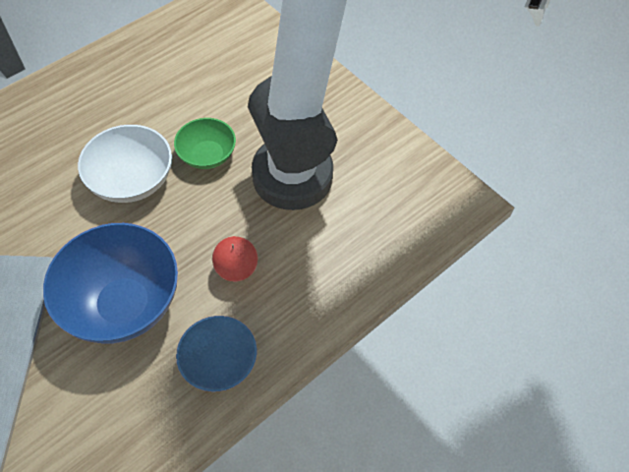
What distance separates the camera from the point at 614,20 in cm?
241.0

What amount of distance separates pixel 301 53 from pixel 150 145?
0.36m

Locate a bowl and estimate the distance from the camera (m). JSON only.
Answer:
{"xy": [111, 283], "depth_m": 0.948}

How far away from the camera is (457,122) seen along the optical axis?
214.4cm

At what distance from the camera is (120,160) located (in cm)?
106.1

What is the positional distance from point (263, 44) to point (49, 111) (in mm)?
389

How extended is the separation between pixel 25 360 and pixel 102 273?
0.15 meters

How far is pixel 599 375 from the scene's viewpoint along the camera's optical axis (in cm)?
171.0

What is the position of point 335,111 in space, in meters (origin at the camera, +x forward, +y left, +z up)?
(1.129, -0.036, 0.210)

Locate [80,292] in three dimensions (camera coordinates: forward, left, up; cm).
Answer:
(92.7, 32.6, -7.9)

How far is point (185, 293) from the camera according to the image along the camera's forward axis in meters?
0.95

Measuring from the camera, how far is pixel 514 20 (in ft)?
7.87

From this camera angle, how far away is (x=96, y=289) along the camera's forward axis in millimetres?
941

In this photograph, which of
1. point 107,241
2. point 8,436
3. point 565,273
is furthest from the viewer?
point 565,273

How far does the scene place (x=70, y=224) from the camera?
1.00 meters

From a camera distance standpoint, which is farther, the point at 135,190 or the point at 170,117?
the point at 170,117

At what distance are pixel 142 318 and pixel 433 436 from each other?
3.130 ft

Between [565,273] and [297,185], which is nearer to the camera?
[297,185]
